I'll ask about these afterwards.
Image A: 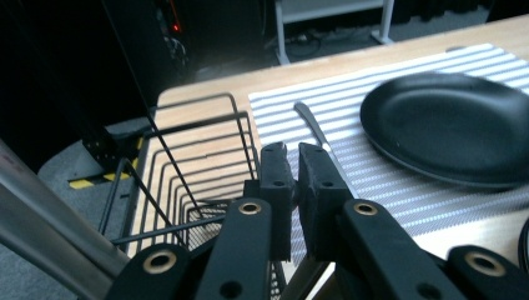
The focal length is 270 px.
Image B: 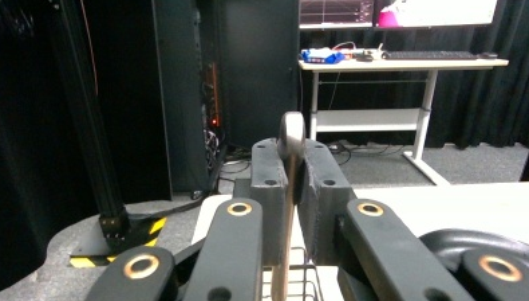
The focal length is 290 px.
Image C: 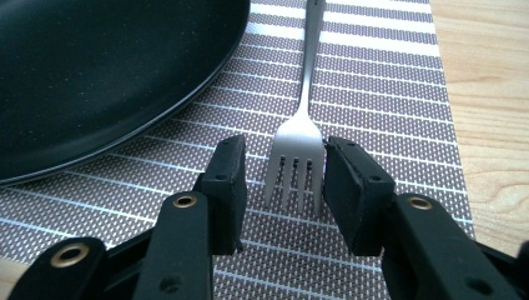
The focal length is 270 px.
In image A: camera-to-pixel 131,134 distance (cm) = 139
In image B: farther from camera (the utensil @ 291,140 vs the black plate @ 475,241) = black plate
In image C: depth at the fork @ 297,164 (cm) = 10
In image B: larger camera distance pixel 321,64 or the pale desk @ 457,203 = pixel 321,64
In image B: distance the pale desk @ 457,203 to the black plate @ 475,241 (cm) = 14
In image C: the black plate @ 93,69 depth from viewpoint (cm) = 15
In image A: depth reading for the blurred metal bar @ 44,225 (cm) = 9
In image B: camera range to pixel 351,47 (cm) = 183
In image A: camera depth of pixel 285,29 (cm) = 202
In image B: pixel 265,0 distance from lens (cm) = 152
